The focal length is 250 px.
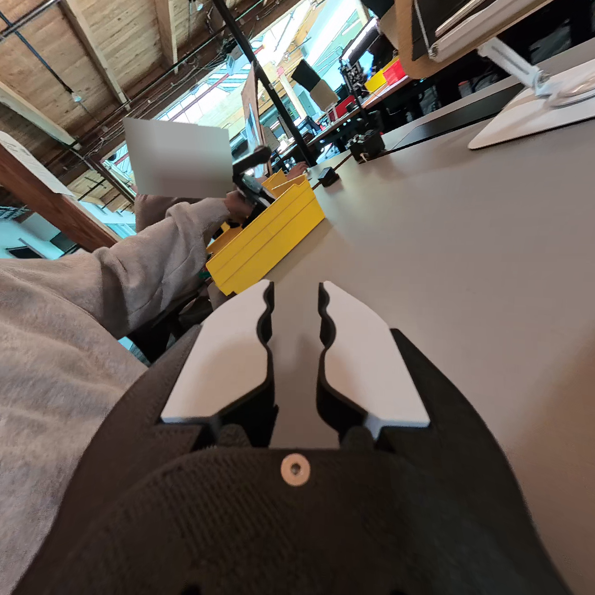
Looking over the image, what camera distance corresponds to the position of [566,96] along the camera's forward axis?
302 millimetres

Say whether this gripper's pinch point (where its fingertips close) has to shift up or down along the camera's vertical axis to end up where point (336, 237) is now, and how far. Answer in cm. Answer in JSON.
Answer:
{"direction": "up", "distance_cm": 10.2}

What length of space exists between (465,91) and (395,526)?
303.6 centimetres

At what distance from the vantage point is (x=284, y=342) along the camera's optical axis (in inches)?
12.47

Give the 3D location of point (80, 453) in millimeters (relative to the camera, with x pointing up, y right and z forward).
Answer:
(-122, -169, 195)

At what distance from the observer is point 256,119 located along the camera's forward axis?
114.1cm

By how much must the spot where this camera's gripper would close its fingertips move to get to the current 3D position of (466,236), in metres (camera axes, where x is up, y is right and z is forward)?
(0.055, 0.172, 0.107)

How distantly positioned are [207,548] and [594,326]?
0.685 ft

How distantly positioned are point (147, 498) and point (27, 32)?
16.517 ft

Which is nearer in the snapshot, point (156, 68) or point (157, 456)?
point (157, 456)

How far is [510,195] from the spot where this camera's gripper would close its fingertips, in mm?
265

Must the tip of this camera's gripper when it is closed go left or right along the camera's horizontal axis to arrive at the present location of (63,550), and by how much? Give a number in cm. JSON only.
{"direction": "left", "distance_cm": 4.0}

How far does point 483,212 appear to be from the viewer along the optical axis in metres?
0.263

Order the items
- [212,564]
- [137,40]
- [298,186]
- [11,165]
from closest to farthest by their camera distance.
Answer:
[212,564]
[298,186]
[11,165]
[137,40]

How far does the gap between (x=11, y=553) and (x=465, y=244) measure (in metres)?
0.398

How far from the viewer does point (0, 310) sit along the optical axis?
25.4 centimetres

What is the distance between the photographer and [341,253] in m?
0.398

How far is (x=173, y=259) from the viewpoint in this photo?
0.515m

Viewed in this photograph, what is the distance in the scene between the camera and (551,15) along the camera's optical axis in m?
1.280

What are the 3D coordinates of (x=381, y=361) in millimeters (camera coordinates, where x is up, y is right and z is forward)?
(-21, 28, 81)

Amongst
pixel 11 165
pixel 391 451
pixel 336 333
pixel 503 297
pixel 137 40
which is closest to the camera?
pixel 391 451

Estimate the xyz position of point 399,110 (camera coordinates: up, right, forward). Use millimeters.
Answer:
(1500, 817, 2002)

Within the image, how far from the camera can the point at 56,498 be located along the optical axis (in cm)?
16.8

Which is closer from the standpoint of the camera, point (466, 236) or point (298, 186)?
point (466, 236)

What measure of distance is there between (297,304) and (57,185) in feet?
6.724

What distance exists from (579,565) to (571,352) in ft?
0.314

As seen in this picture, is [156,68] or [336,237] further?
[156,68]
